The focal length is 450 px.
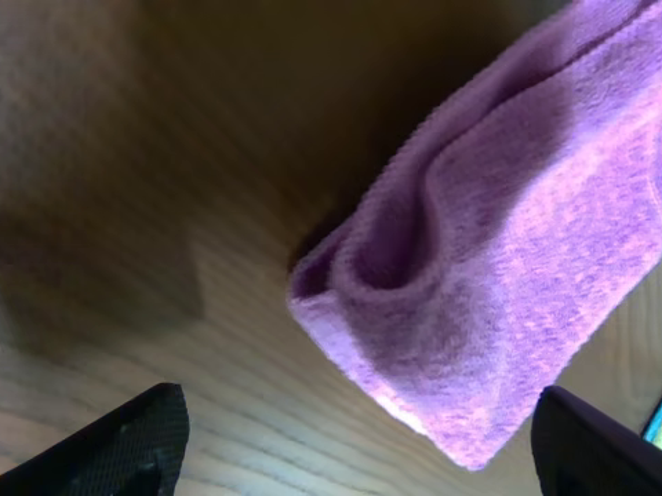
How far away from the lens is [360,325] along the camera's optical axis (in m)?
0.10

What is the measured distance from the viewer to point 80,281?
9.7cm

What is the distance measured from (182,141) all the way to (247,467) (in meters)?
0.11

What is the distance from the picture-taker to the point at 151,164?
94 mm

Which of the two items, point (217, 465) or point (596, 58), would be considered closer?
point (596, 58)

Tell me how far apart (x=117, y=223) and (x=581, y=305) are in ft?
0.57

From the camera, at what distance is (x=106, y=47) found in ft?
0.27

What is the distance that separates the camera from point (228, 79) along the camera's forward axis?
95mm

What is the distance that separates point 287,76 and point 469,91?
0.04 meters

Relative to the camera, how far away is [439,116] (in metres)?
0.10

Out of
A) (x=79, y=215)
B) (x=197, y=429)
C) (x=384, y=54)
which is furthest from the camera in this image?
(x=197, y=429)

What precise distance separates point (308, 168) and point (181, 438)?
69 millimetres

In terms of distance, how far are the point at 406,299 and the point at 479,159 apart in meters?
0.04

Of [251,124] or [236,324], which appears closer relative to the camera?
[251,124]

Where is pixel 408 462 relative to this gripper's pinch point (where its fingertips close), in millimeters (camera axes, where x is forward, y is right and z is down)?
(123, 34, 72)

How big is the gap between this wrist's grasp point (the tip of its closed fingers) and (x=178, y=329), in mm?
49

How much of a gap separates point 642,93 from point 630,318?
0.869ft

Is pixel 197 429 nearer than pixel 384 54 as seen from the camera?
No

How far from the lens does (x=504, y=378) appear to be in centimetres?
16.3

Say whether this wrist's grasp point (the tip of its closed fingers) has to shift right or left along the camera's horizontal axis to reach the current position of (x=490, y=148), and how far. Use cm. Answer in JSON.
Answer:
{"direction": "right", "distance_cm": 3.7}

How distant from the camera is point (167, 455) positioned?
8.9 cm

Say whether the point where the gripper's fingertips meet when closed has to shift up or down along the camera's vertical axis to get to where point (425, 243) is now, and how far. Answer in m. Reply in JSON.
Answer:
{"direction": "up", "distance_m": 0.035}

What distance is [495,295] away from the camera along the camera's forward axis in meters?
0.15

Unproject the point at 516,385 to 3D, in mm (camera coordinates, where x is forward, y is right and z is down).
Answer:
(174, 74, 55)

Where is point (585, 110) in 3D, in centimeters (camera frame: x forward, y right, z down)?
(11.5, 6.8, -3.6)

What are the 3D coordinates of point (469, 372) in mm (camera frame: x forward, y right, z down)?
(131, 41, 37)

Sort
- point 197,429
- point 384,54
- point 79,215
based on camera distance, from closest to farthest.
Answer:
point 79,215
point 384,54
point 197,429
